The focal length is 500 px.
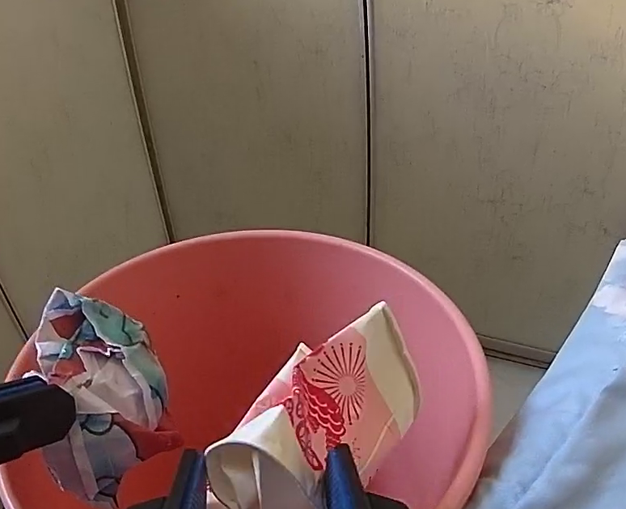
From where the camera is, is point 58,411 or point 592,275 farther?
point 592,275

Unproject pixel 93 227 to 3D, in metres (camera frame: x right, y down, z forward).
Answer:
(-0.336, -0.049, 0.717)

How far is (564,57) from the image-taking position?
524 mm

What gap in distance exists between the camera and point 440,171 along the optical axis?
0.675 metres

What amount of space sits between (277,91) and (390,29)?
0.190 metres

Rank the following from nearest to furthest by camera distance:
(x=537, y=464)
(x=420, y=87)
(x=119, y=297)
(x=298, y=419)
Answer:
1. (x=298, y=419)
2. (x=537, y=464)
3. (x=119, y=297)
4. (x=420, y=87)

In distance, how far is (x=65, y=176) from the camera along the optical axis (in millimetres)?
642

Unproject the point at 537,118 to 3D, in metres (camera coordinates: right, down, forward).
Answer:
(0.289, -0.182, 0.581)

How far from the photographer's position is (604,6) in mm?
467

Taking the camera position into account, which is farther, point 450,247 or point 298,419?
point 450,247

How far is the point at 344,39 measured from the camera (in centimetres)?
61.5

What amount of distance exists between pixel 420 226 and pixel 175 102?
16.85 inches

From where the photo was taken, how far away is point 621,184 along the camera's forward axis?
0.575 metres

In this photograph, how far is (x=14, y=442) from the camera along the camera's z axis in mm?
114

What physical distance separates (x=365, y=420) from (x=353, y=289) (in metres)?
0.148

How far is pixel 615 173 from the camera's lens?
22.53 inches

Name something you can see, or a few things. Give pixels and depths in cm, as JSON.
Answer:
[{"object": "wrapper", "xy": [100, 383], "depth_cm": 15.1}, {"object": "pink plastic basin", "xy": [433, 317], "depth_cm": 23.9}, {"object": "flattened paper cup", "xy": [328, 413], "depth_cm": 12.9}]

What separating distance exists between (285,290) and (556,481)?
19.5 cm
